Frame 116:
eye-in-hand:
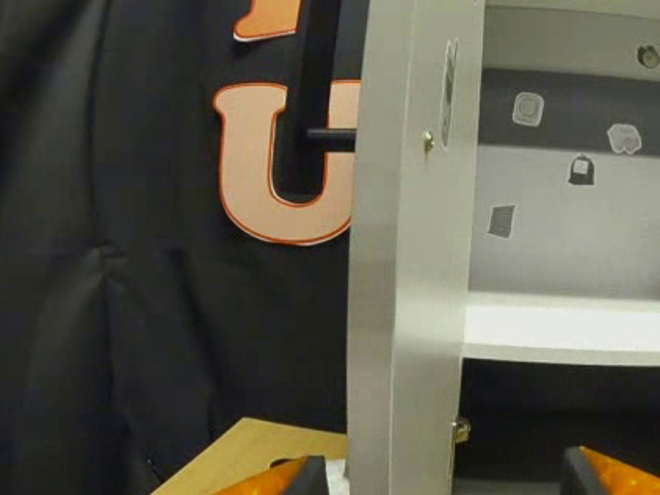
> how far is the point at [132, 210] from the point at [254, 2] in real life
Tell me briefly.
I'd say 504 millimetres.
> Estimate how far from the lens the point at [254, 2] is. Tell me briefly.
The depth is 875 millimetres.
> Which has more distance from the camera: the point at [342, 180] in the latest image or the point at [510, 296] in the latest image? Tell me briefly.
The point at [342, 180] in the latest image is deeper.
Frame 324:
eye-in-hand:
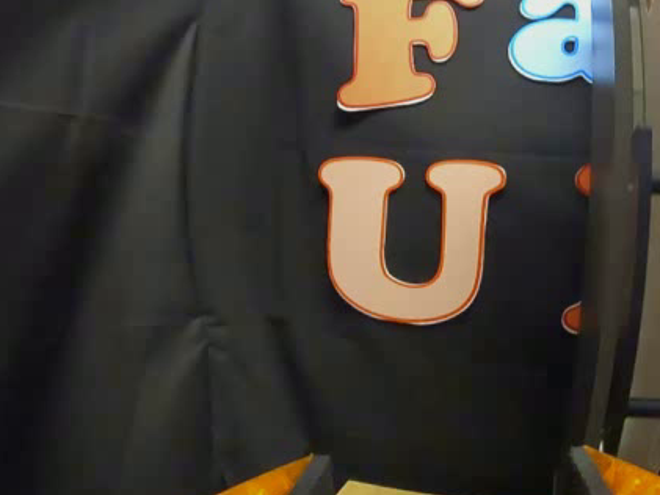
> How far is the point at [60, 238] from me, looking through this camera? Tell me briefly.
That's 727 millimetres.
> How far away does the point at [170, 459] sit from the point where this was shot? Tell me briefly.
The depth is 842 millimetres.
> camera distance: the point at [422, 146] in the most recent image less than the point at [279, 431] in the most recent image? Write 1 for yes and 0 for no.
1
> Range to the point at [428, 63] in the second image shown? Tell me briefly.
823 millimetres, roughly.
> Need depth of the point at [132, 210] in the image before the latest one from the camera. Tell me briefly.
Approximately 874 millimetres.
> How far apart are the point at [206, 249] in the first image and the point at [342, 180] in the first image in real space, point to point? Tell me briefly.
Around 299 millimetres.
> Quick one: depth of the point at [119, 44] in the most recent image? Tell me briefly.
Close to 794 millimetres.
